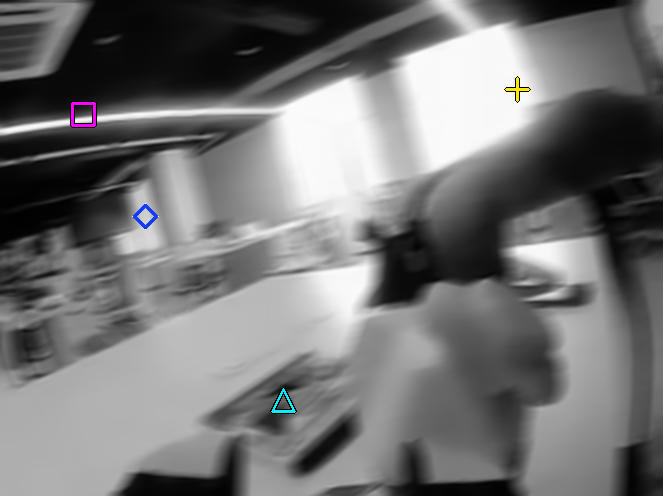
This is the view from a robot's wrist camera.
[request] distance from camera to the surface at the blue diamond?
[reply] The surface at the blue diamond sits about 5.26 metres away.
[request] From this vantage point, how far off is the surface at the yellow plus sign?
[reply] 3.52 metres from the camera.
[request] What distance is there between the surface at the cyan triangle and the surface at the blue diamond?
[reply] Just about 5.45 metres.
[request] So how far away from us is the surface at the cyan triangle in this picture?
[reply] It's about 0.49 metres away.
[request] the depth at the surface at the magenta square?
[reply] About 3.32 metres from the camera.
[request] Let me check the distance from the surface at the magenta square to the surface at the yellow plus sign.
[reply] 4.32 metres or so.
